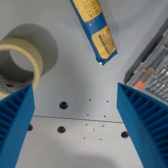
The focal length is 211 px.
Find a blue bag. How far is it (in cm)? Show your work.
Pixel: (93, 29)
Opposite edges: (85, 33), (106, 23)
Size in pixels = sqrt((106 - 85)^2 + (33 - 23)^2) = 23 px
True size ≈ 3.7 cm
Depth = focal length * true size / size in pixels = 211 * 3.7 / 23 = 33.9 cm
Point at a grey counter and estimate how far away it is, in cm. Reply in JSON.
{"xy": [68, 84], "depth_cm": 41.0}
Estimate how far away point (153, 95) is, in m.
0.41
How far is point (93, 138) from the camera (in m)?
0.47
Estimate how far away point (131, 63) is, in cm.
39.4
